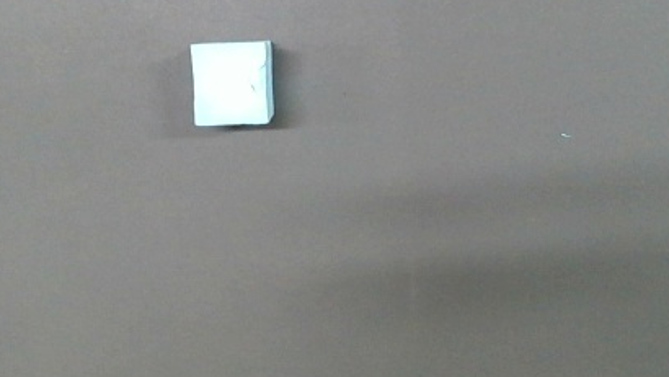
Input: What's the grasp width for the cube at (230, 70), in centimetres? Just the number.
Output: 6.2
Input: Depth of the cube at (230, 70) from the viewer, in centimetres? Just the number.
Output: 51.1
